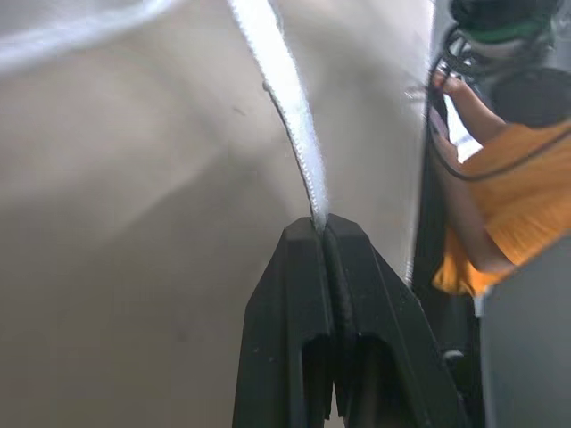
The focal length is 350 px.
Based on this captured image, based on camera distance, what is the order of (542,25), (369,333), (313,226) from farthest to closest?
(542,25) → (313,226) → (369,333)

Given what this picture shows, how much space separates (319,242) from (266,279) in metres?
0.016

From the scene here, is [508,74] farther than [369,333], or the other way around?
[508,74]

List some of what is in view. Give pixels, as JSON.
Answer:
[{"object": "strap", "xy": [295, 134]}]

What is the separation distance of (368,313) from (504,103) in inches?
11.92

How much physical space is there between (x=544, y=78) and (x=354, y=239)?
11.20 inches

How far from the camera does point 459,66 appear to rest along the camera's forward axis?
0.921 feet

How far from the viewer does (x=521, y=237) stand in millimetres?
749

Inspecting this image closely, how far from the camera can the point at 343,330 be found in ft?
0.204

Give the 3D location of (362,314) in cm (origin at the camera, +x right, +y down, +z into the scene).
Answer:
(1.3, 1.8, 6.1)

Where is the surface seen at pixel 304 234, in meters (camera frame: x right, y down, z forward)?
(0.004, 0.005, 0.079)

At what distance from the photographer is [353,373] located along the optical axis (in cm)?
6.3

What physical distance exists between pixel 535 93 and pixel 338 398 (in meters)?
0.305

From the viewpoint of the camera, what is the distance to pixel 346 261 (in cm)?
7.1

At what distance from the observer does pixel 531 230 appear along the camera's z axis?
735 millimetres

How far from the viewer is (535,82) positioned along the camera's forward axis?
26.9 centimetres

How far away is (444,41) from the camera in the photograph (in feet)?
0.908

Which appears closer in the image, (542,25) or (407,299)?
(407,299)
